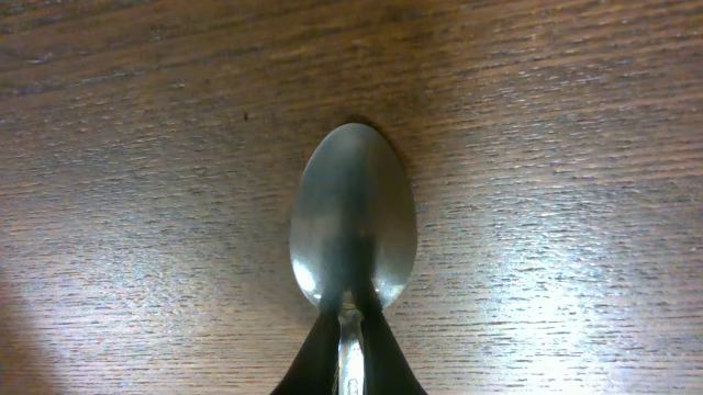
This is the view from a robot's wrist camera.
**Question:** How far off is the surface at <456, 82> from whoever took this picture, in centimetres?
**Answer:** around 6.8 centimetres

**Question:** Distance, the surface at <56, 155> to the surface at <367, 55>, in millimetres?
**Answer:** around 80 millimetres

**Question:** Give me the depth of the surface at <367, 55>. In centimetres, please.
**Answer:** around 6.8 centimetres

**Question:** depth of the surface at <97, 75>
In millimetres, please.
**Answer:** around 77 millimetres

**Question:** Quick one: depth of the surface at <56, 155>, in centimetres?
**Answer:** around 8.7 centimetres

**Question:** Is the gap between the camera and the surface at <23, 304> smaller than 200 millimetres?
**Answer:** yep

